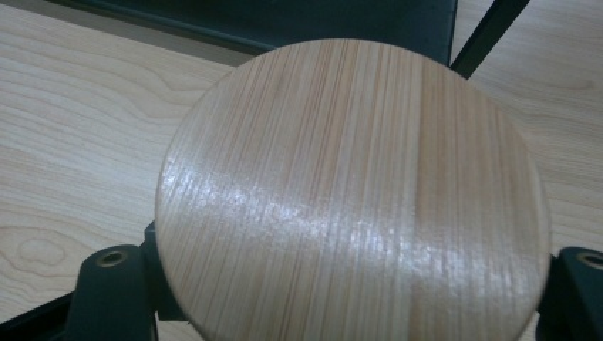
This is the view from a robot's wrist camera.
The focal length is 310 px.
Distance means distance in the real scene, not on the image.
How far does point 50,131 sit from point 26,63? Reply in plain English.
=> Measured point to point, point 26,63 and point 50,131 are 66 millimeters apart.
distance from camera to point 447,50? Reply in plain English.
=> The camera is separated from point 447,50 by 219 millimeters.
Please report the distance between the lens and point 556,148. Reply in plain English.
=> Point 556,148 sits 201 millimeters from the camera.
Could you estimate how far point 50,131 is from the camera? Reply in plain English.
=> The z-distance from the camera to point 50,131 is 192 millimeters.
Checking: how far is point 67,266 from my camera right now? Reply in plain English.
=> The camera depth at point 67,266 is 157 millimeters.
Which is further into the scene, point 334,293 or point 26,63? Reply in plain English.
=> Of the pair point 334,293 and point 26,63, the one farther out is point 26,63.
